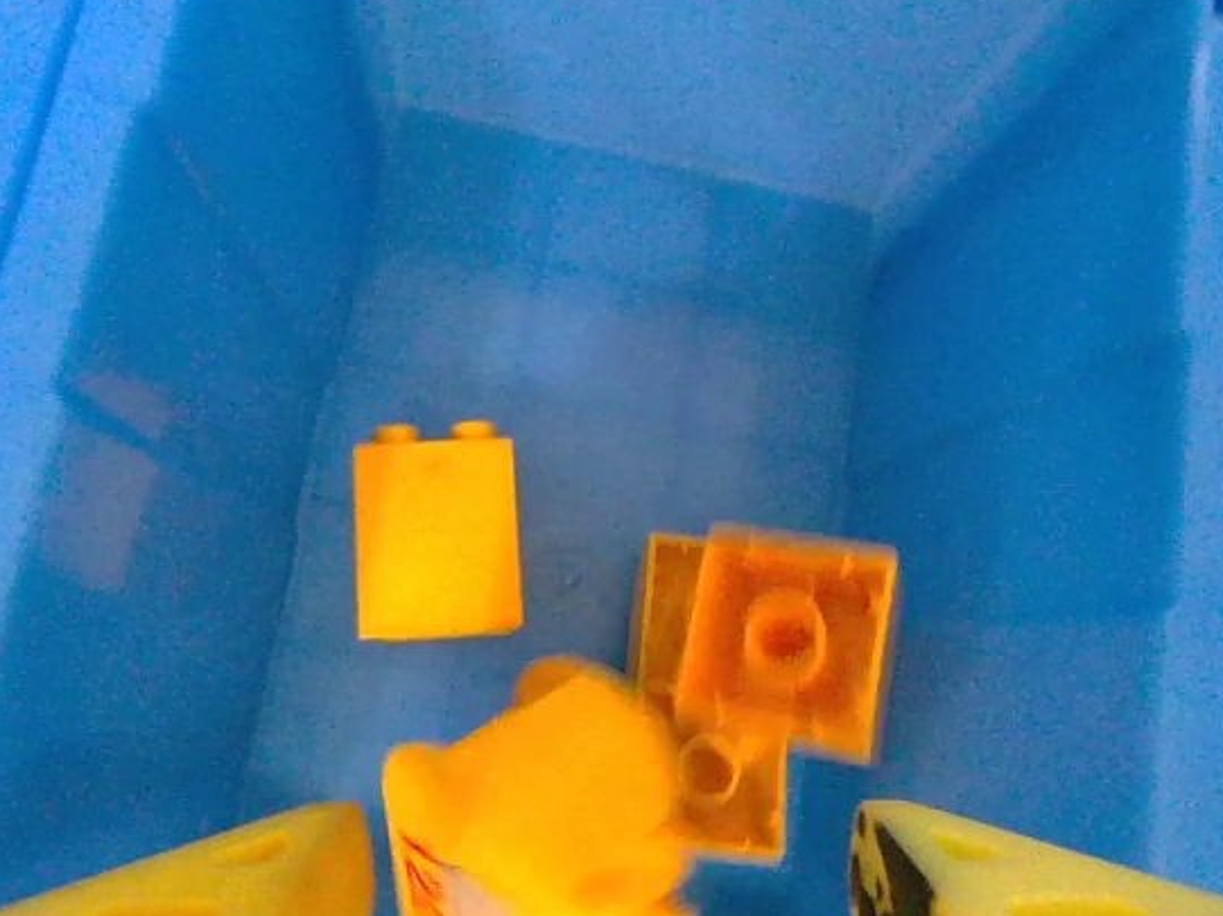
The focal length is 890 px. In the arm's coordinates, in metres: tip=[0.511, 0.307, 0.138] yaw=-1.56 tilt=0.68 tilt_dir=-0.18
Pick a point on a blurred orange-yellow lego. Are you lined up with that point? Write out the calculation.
Blurred orange-yellow lego: pixel (539, 853)
Spot straight below the gripper: (575, 815)
Offset right in the picture ≈ -0.005 m
Offset up in the picture ≈ -0.005 m
Picture right, in the arm's axes = (cos(yaw), sin(yaw)) = (cos(-1.56), sin(-1.56)) = (0.011, -1.000)
Picture up, in the arm's axes = (-sin(yaw), cos(yaw)) = (1.000, 0.011)
Move = offset right · picture right + offset up · picture up = -0.005 · (0.011, -1.000) + (-0.005) · (1.000, 0.011) = (-0.005, 0.005) m
Goal = tip + move = (0.511, 0.307) + (-0.005, 0.005) = (0.506, 0.312) m
Length of the move = √((-0.005)² + 0.005²) = 0.007 m
Lined up (within 0.02 m)? 0.007 < 0.02, so yes
